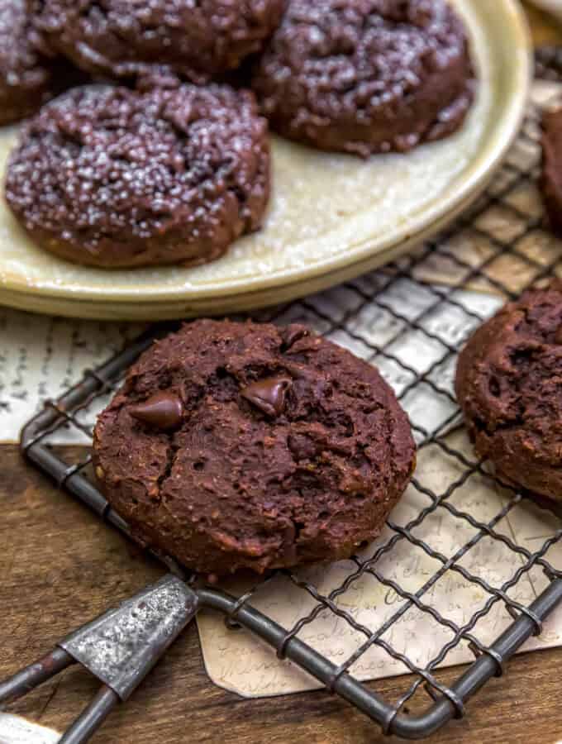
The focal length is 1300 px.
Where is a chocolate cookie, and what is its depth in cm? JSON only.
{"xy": [253, 449], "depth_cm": 26.3}
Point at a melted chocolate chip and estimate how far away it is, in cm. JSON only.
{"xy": [159, 411], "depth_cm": 26.6}
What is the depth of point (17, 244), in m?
0.316
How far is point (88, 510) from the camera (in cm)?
28.7
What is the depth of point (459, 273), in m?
0.337
